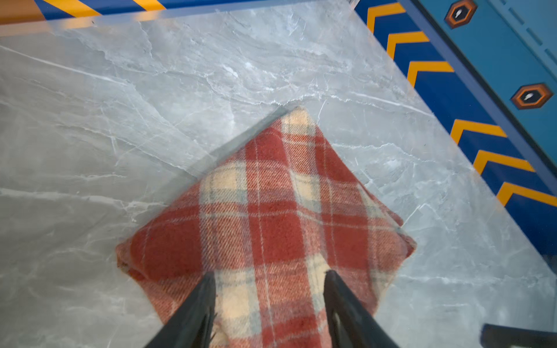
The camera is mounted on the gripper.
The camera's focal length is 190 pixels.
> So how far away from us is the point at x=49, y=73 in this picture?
around 19.1 centimetres
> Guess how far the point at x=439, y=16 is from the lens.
around 40.6 centimetres
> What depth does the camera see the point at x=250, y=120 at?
around 25.5 centimetres
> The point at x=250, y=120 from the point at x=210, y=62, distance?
around 9.2 centimetres
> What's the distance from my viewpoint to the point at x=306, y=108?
around 29.7 centimetres
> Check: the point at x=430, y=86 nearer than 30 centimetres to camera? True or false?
false
